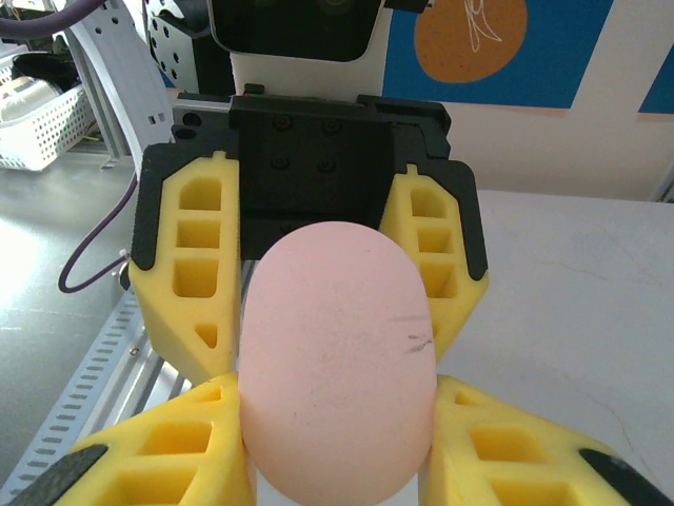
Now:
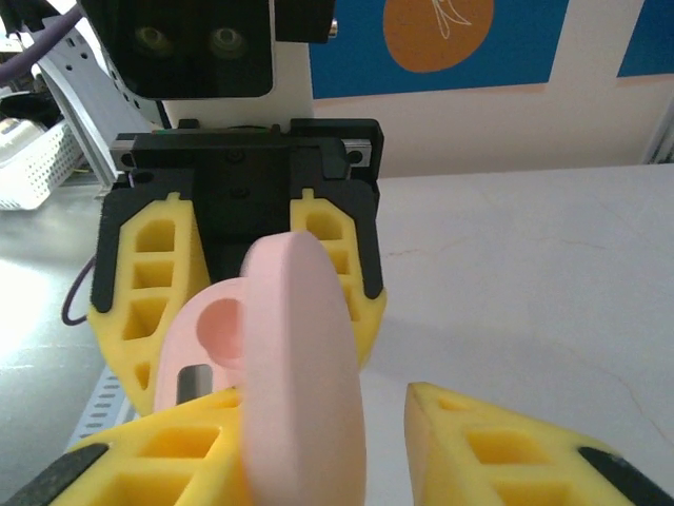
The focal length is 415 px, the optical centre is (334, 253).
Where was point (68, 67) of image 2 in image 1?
[98, 31]
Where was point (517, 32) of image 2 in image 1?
[546, 54]
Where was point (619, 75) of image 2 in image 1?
[641, 110]
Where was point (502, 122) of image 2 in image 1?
[519, 143]
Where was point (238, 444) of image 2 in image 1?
on the gripper
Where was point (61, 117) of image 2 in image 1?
[78, 82]
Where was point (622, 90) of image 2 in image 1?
[642, 125]
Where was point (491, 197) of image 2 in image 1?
[500, 215]
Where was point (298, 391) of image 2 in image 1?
moved
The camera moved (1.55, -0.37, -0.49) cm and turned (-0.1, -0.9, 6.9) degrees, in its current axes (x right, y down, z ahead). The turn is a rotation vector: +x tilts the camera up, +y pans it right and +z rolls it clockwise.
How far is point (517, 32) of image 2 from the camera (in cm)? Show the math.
Same point in image 1: (546, 54)
Lens distortion: small
Without the rotation = (546, 54) rotated by (0.1, 0.9, -6.9) degrees = (529, 27)
Parallax in x = 529 - 517 = 12 px
Pixels from centre = 529 - 334 = 195 px
Depth = (focal length * move right - pixels from centre * move ahead) / parallax = (415 * 1.55 - 195 * (-0.49)) / 12 = (643.25 - (-95.55)) / 12 = 738.8 / 12 = 61.6 cm
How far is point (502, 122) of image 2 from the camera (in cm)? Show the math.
Same point in image 1: (519, 143)
Lens distortion: small
Without the rotation = (519, 143) rotated by (0.1, 0.9, -6.9) degrees = (512, 119)
Parallax in x = 512 - 502 = 10 px
Pixels from centre = 512 - 334 = 178 px
Depth = (focal length * move right - pixels from centre * move ahead) / parallax = (415 * 1.55 - 178 * (-0.49)) / 10 = (643.25 - (-87.22)) / 10 = 730.47 / 10 = 73.0 cm
